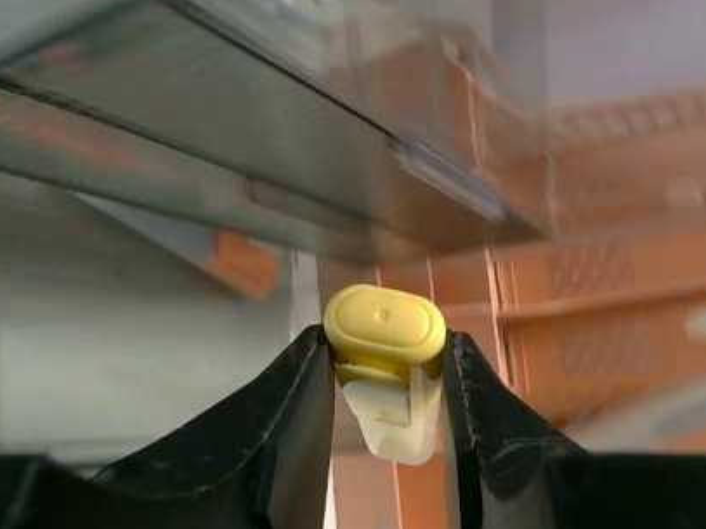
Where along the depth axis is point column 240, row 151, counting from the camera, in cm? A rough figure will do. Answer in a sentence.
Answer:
From where the picture was taken, point column 240, row 151 is about 20 cm away.
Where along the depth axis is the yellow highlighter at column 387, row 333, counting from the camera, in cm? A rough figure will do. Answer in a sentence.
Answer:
From where the picture was taken, the yellow highlighter at column 387, row 333 is about 13 cm away.
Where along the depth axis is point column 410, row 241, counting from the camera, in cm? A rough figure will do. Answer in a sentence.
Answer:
From where the picture was taken, point column 410, row 241 is about 32 cm away.
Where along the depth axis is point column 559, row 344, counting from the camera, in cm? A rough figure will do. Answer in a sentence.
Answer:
From where the picture was taken, point column 559, row 344 is about 64 cm away.
